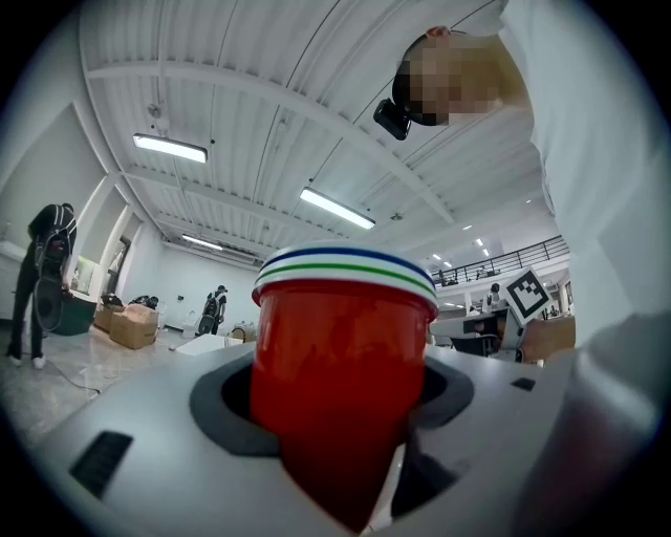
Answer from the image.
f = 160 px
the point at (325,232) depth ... 3.2 meters
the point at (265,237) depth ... 3.7 meters
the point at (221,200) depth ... 2.2 meters
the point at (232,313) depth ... 4.0 meters
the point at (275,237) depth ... 3.7 meters
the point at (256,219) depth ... 3.0 meters
